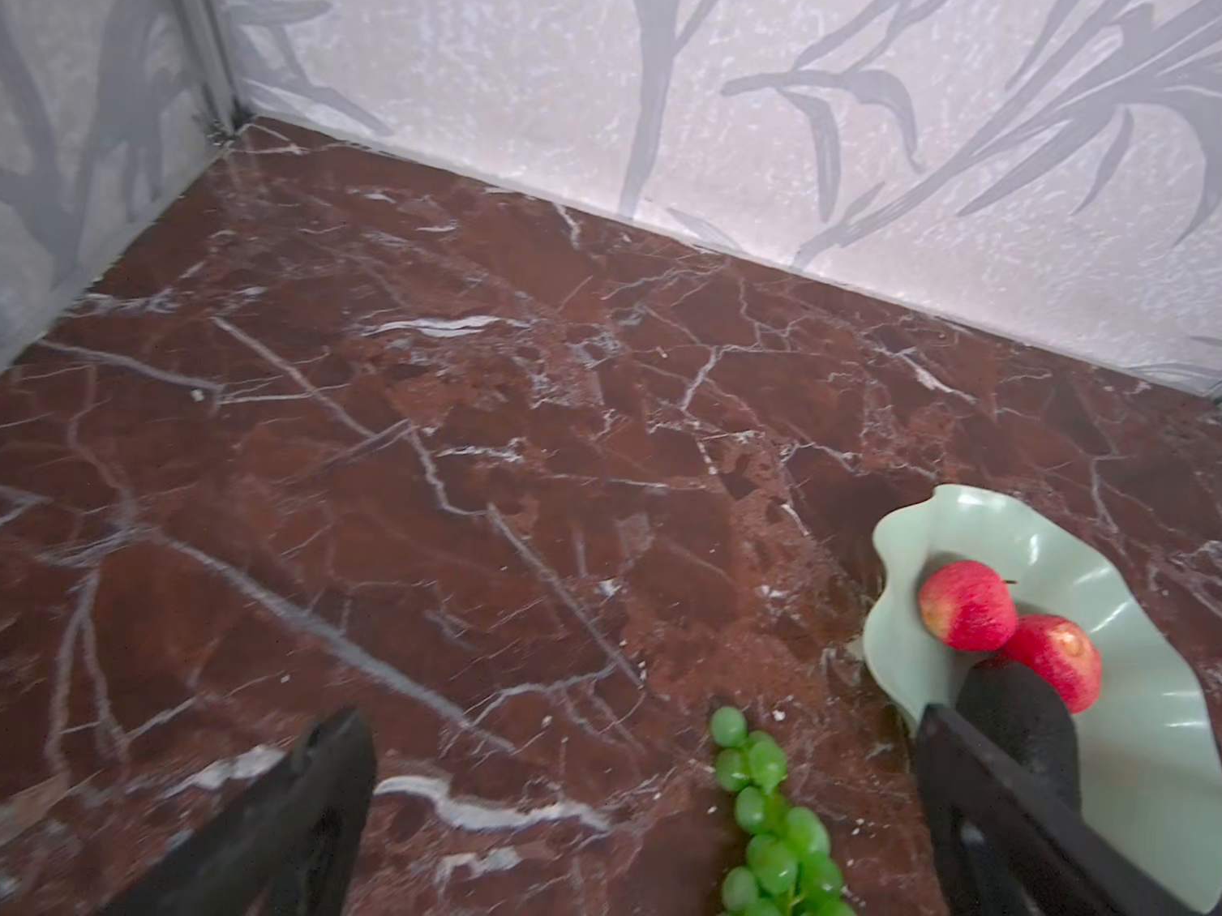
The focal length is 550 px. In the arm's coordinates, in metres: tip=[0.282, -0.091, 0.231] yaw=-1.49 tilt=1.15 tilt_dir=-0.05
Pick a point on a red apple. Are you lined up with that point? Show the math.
Red apple: at (966, 600)
Where the gripper would land if it went straight down: (506, 835)
Error right in the image ~ 0.271 m
Error up in the image ~ 0.114 m
Image right, in the arm's axes = (cos(yaw), sin(yaw)) = (cos(-1.49), sin(-1.49)) = (0.081, -0.997)
Image up, in the arm's axes = (-sin(yaw), cos(yaw)) = (0.997, 0.081)
Move = error right * image right + error up * image up = 0.271 * (0.081, -0.997) + 0.114 * (0.997, 0.081) = (0.136, -0.261) m
New position = tip + move = (0.282, -0.091) + (0.136, -0.261) = (0.418, -0.352) m
Length of the move = sqrt(0.136**2 + (-0.261)**2) = 0.294 m
Lined up (within 0.02 m)? 0.294 >= 0.02, so no
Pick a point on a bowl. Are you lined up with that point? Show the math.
Bowl: at (1155, 785)
Where the gripper would land if it went straight down: (506, 835)
Error right in the image ~ 0.367 m
Error up in the image ~ 0.021 m
Image right, in the arm's axes = (cos(yaw), sin(yaw)) = (cos(-1.49), sin(-1.49)) = (0.081, -0.997)
Image up, in the arm's axes = (-sin(yaw), cos(yaw)) = (0.997, 0.081)
Move = error right * image right + error up * image up = 0.367 * (0.081, -0.997) + 0.021 * (0.997, 0.081) = (0.051, -0.364) m
New position = tip + move = (0.282, -0.091) + (0.051, -0.364) = (0.333, -0.455) m
Length of the move = sqrt(0.051**2 + (-0.364)**2) = 0.368 m
Lined up (within 0.02 m)? 0.368 >= 0.02, so no
